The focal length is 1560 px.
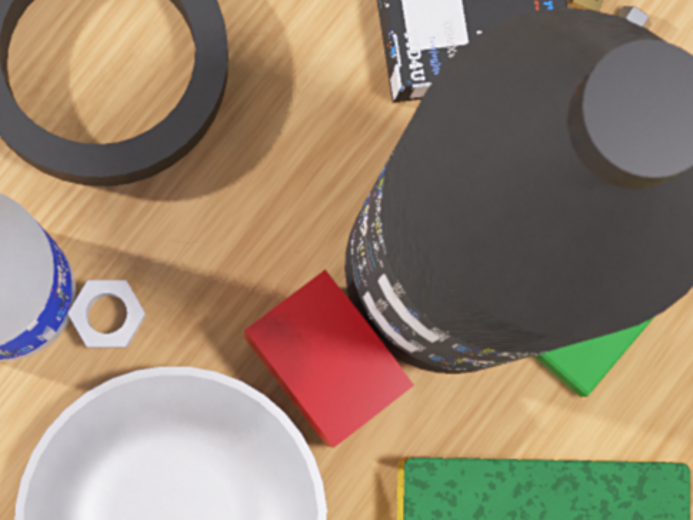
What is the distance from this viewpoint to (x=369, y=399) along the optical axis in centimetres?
58.5

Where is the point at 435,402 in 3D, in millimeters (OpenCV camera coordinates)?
(36, 58, 633)

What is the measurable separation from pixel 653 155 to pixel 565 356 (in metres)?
0.299

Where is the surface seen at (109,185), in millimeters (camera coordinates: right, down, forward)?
(-95, -30, 630)

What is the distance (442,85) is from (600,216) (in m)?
0.065

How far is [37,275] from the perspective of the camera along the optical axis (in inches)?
20.92

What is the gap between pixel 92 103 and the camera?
637 mm

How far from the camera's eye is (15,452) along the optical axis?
619 mm

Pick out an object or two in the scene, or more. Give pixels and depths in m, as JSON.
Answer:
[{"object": "block", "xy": [327, 359], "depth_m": 0.586}, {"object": "bottle", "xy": [543, 195], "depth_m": 0.365}, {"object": "nut", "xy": [85, 306], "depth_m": 0.614}]

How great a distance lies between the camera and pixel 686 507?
1.991 feet

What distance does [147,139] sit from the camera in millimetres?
613

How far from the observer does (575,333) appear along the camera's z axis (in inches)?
15.88

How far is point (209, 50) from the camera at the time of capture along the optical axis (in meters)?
0.619

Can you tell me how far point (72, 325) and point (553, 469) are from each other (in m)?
0.198
